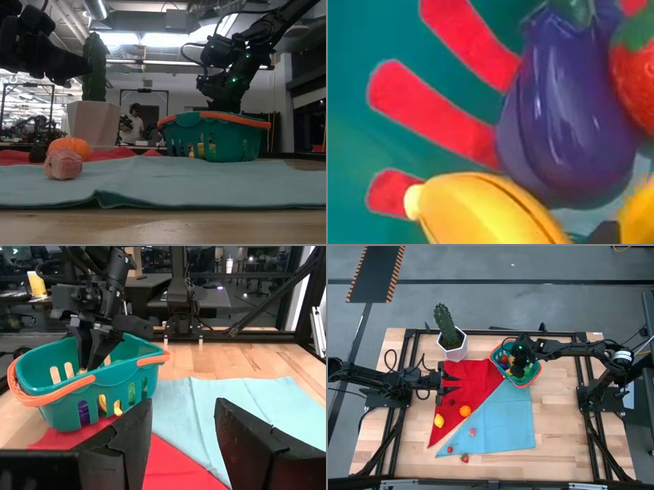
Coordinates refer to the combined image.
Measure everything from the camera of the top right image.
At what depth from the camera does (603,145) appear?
15.0 centimetres

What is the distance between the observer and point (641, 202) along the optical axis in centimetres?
13.1

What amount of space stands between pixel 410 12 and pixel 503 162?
2.26 inches

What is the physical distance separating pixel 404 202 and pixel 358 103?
0.137 feet

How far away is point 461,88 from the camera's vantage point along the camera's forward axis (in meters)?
0.16

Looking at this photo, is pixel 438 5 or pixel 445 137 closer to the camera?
pixel 438 5

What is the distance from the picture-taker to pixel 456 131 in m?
0.17

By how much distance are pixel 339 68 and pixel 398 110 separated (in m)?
0.03

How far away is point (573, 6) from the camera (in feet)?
0.52

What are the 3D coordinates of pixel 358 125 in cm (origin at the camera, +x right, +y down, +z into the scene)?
(-3.1, 0.1, 13.2)

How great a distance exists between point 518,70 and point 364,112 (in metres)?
0.05

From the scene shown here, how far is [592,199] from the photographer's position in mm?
160

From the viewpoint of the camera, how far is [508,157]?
6.48 inches

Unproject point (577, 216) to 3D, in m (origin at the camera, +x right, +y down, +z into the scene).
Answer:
(0.030, 0.032, 0.166)

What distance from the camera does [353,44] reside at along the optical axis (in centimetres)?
12.1

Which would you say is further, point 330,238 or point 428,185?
point 428,185

